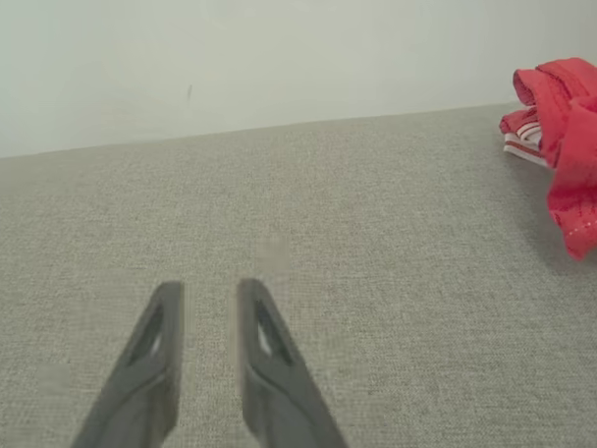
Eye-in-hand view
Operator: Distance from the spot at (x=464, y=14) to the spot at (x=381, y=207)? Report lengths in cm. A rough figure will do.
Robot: 38 cm
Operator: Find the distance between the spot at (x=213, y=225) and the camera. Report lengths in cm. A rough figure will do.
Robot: Its depth is about 29 cm.
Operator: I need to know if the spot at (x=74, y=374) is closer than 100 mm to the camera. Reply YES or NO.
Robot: NO
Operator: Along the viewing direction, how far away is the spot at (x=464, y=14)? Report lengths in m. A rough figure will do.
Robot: Approximately 0.59 m.
